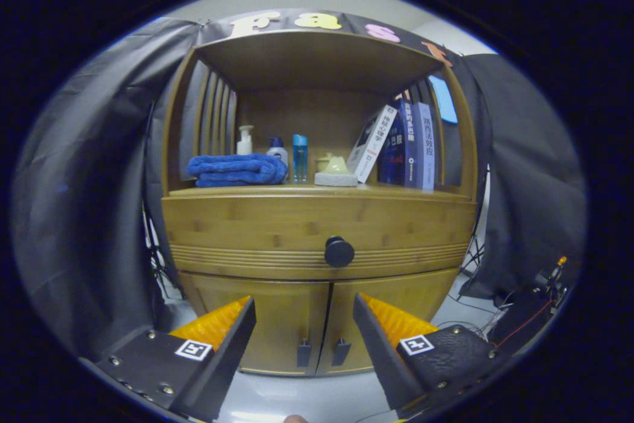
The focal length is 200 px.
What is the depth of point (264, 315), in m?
0.32
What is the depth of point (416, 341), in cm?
6.6
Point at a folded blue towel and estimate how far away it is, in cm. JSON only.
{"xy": [236, 169], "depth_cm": 30.2}
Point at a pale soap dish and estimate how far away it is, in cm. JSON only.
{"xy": [335, 173], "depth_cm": 30.0}
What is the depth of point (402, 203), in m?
0.26
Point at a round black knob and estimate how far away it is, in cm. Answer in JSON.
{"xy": [339, 252], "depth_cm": 23.8}
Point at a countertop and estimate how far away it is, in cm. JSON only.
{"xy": [311, 191], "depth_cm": 26.1}
